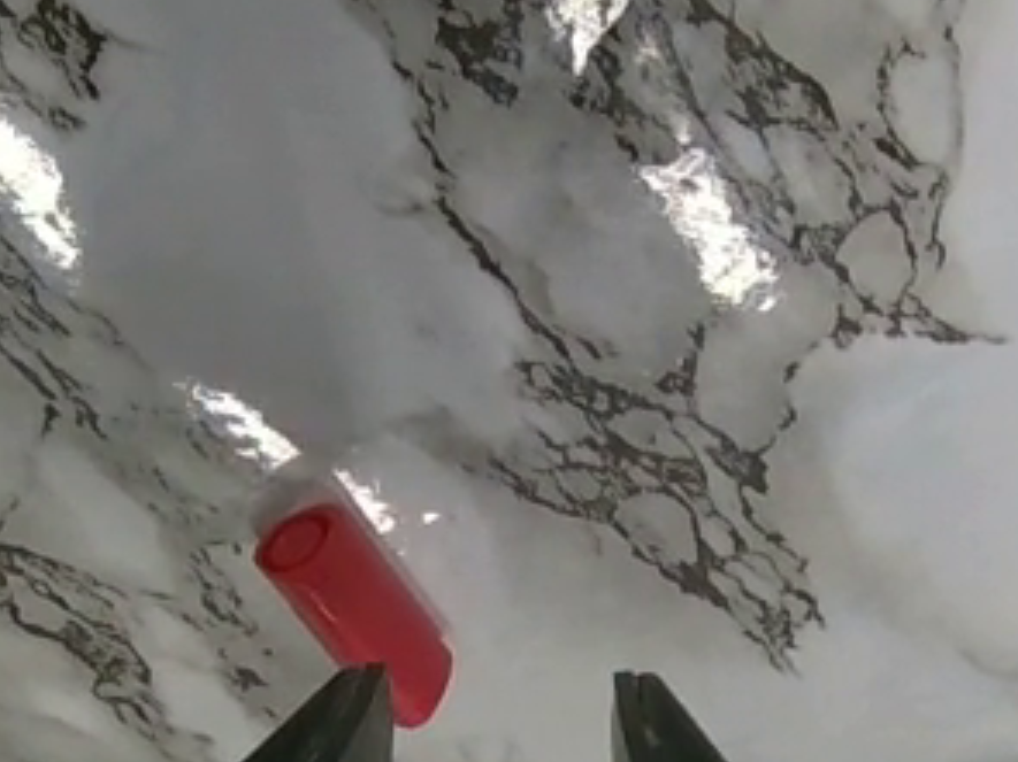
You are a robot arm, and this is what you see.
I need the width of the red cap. 1.3 centimetres
